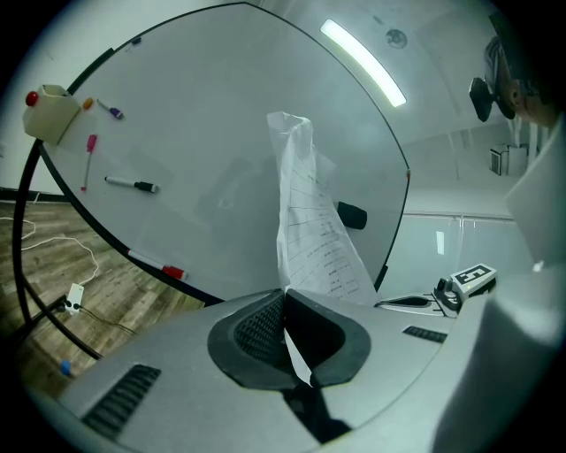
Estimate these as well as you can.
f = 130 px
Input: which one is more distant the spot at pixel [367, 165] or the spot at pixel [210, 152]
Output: the spot at pixel [367, 165]
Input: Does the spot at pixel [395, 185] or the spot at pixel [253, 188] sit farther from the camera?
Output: the spot at pixel [395, 185]
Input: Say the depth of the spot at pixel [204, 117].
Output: 0.191 m
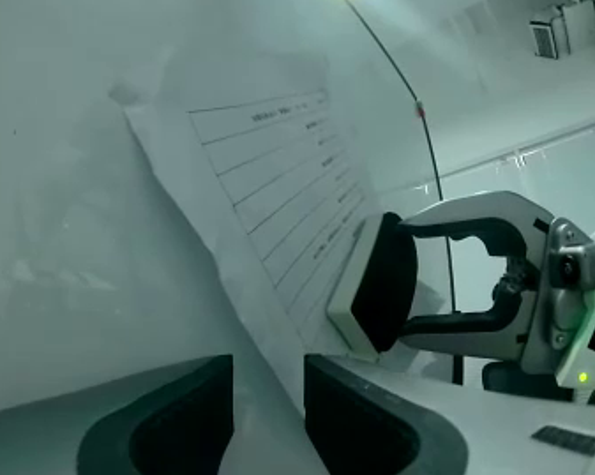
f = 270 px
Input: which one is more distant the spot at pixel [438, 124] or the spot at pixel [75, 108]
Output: the spot at pixel [438, 124]
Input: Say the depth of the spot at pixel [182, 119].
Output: 0.121 m
